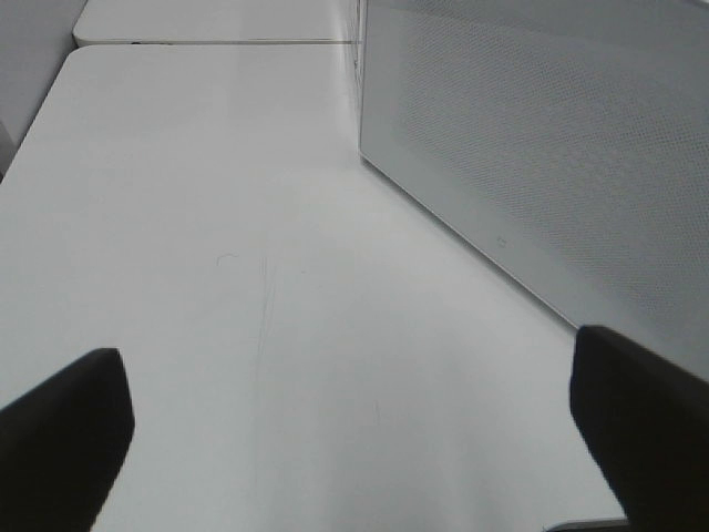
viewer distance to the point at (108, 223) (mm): 490
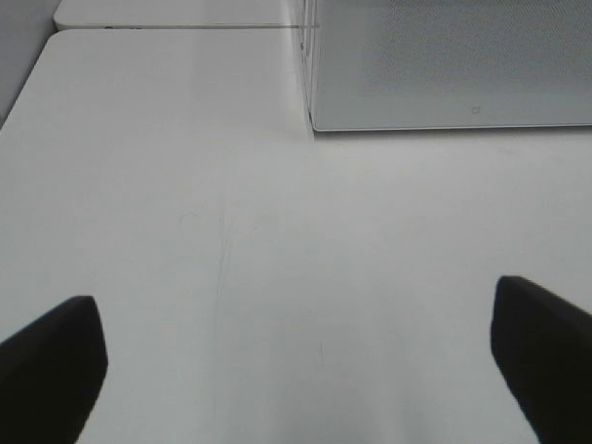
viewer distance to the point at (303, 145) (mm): 535
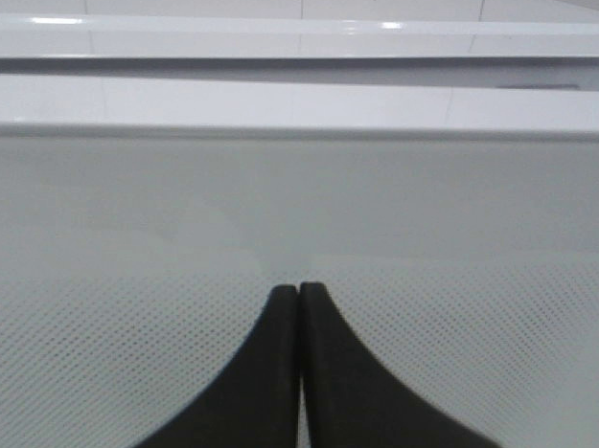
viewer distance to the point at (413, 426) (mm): 64
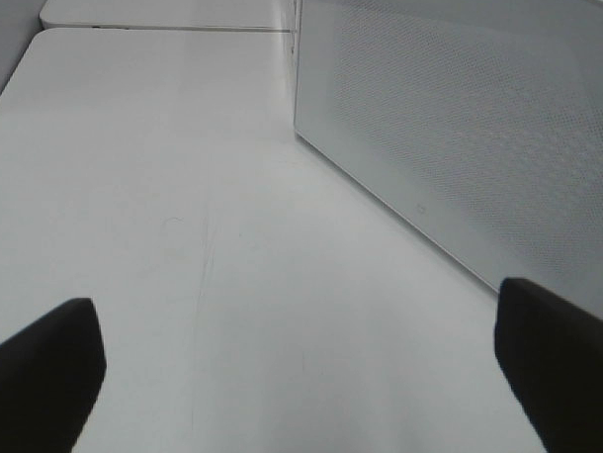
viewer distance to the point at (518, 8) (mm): 288
